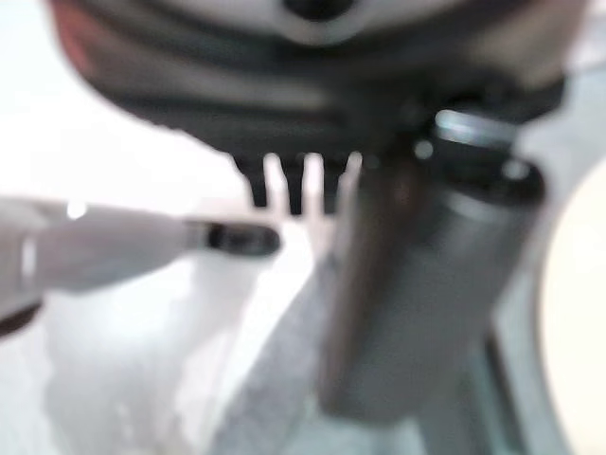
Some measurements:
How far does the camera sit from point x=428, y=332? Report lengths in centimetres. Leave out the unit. 6.4
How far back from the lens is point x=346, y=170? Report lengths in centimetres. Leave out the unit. 12.8
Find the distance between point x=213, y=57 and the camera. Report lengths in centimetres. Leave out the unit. 4.4
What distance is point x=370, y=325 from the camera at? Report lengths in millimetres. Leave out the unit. 68
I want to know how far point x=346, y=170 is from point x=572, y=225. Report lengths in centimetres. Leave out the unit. 11.8
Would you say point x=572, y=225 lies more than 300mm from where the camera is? no
